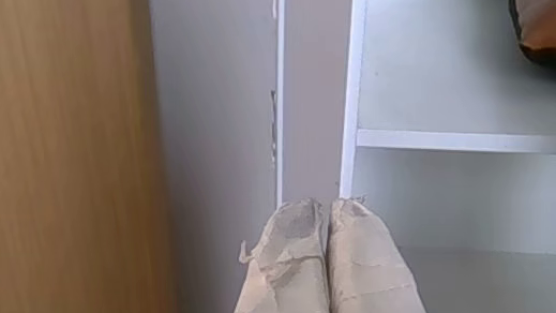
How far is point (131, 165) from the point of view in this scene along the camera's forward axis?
423 millimetres

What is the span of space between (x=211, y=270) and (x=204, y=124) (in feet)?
0.463

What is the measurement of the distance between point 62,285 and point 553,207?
0.991 m

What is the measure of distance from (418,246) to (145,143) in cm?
95.5

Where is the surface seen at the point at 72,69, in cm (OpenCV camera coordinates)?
(-11.6, -4.8, 39.9)

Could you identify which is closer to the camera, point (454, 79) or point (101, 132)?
point (101, 132)

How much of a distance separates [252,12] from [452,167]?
78.3cm

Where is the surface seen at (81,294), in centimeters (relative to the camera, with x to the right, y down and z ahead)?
(-13.4, 9.4, 46.4)

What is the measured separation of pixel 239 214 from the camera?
589 mm

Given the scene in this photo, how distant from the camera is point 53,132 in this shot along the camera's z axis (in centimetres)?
41.5

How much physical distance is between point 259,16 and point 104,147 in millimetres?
160

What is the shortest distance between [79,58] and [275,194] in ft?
0.754

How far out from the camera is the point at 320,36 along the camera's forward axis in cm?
52.7

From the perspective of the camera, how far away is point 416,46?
34.94 inches

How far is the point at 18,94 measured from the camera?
0.406 metres

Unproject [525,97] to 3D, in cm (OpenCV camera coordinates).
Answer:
(25.7, -5.9, 75.5)

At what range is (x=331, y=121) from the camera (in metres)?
0.561

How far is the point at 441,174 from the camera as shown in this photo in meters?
1.228

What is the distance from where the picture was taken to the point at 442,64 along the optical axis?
831 mm
